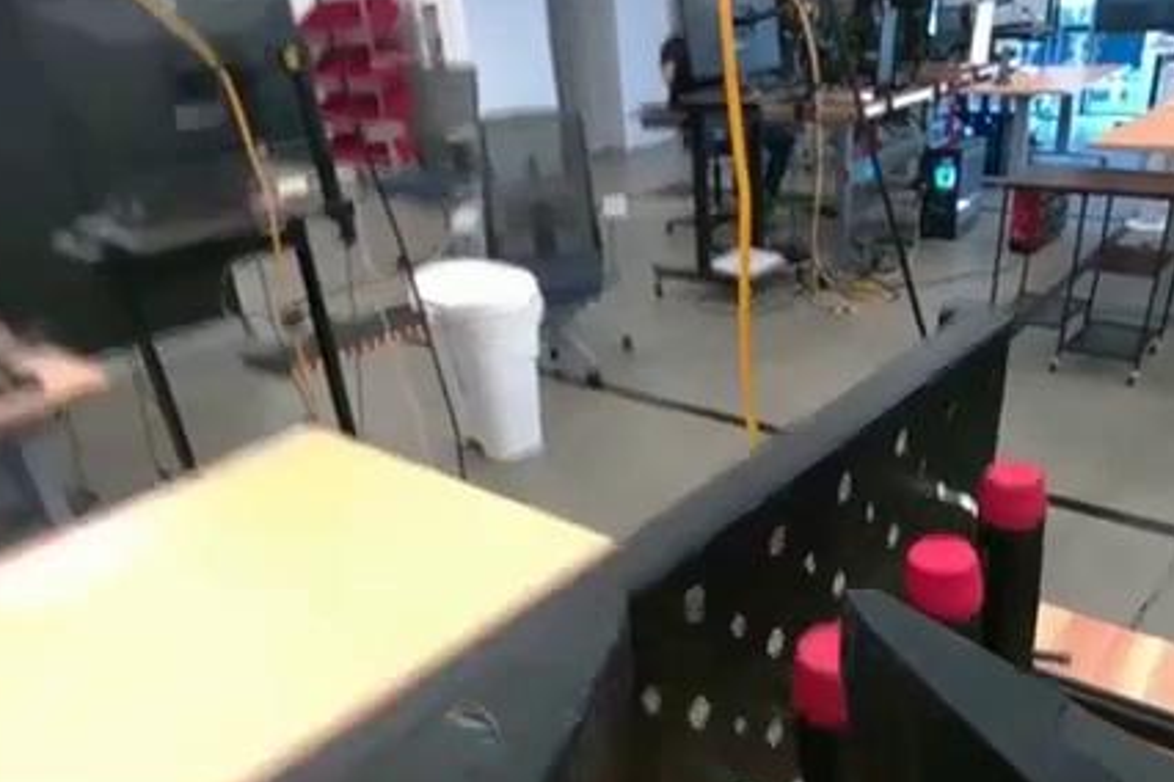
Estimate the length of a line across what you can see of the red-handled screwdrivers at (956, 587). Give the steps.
Physical size ≈ 1.5 cm
Edge pixels: (905, 584), (985, 589)
Apparent size = √((985 - 905)² + (589 - 584)²) = 80 px
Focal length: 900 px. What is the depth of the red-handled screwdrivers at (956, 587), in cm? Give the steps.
Distance = focal length · physical size / apparent size = 900 · 1.5 / 80 = 16.9 cm
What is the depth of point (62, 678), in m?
0.97
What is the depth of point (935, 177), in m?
5.12
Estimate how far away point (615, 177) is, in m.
5.24
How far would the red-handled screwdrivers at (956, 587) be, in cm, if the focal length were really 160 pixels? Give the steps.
Distance = focal length · physical size / apparent size = 160 · 1.5 / 80 = 3.0 cm
